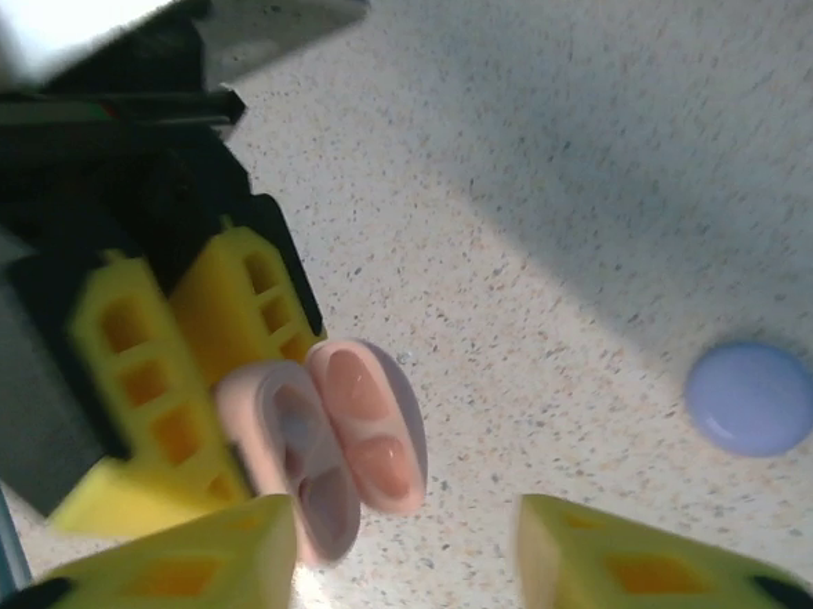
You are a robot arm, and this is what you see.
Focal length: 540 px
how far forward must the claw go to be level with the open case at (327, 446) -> 1.2 inches
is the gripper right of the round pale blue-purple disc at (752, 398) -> no
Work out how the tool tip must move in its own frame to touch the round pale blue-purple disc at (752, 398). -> right: 5.8 inches, down: 2.2 inches and forward: 4.7 inches
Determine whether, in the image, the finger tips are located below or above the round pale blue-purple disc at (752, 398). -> below
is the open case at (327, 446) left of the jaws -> yes
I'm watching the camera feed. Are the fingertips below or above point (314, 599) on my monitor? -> above
